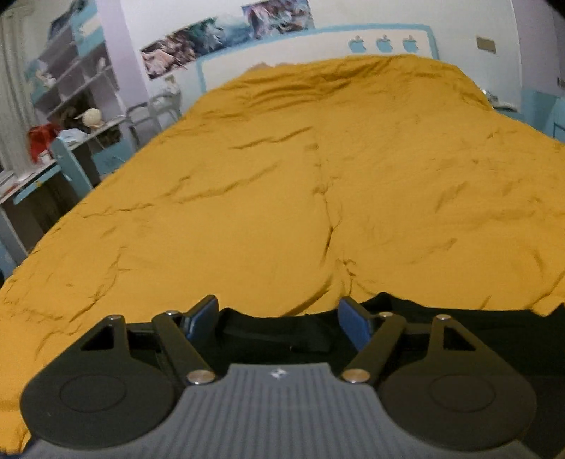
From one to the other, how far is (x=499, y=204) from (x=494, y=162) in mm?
182

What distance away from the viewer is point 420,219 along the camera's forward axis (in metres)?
0.32

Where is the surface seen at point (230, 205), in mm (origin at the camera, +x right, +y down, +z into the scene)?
(-96, -59, 484)

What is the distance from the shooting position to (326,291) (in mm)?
271

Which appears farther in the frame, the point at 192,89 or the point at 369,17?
the point at 192,89

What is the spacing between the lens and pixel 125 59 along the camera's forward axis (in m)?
1.46

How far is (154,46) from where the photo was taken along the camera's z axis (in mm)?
1498

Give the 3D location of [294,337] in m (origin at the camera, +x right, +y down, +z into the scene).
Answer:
(0.011, 0.090, 0.228)

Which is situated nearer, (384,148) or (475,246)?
(475,246)

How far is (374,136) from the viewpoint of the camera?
24.82 inches

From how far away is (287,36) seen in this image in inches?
53.40

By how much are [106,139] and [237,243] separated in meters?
1.92

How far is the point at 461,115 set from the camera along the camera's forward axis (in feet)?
2.29

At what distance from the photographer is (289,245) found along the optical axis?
1.142 ft

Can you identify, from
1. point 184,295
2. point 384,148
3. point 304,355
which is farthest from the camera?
point 384,148

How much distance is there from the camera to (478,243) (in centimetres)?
25.7

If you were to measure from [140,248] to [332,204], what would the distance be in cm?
34.3

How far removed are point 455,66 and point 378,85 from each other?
613 mm

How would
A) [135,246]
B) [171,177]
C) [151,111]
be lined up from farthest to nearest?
[151,111], [171,177], [135,246]

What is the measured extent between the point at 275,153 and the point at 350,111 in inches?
18.11

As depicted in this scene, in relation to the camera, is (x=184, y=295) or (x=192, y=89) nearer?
(x=184, y=295)

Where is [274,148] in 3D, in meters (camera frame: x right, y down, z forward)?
(-0.020, -0.249, 0.717)

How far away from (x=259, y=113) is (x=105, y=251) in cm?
98.0
